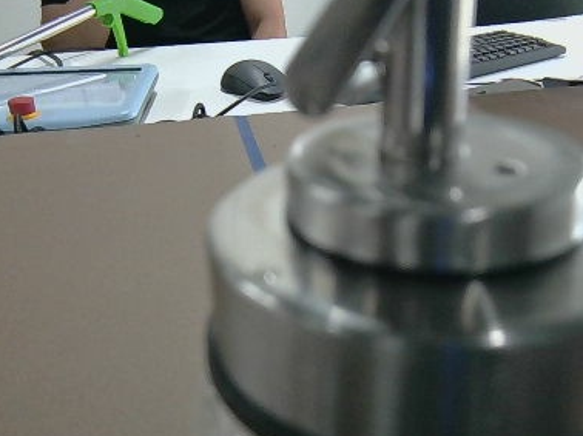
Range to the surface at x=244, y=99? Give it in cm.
About 95 centimetres
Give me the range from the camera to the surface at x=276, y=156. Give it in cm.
About 54 centimetres
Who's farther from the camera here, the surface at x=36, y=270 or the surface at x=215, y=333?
The surface at x=36, y=270
